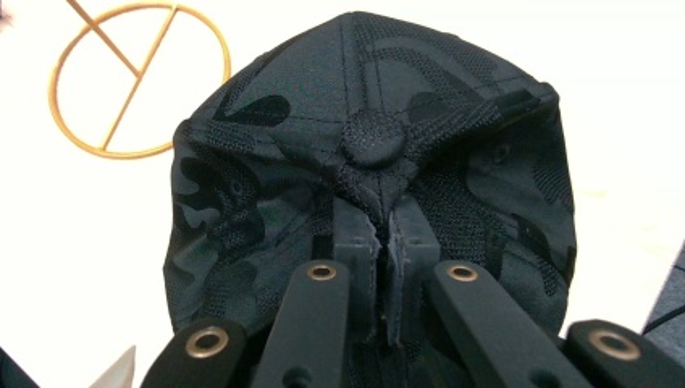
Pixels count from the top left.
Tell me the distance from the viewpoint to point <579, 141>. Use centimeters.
Maybe 29.5 centimeters.
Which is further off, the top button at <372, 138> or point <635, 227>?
Point <635, 227>.
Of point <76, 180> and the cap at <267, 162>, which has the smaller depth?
The nearer one is the cap at <267, 162>.
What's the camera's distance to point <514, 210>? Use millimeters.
130 millimeters from the camera.
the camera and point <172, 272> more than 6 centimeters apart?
Yes
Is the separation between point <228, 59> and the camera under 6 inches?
No
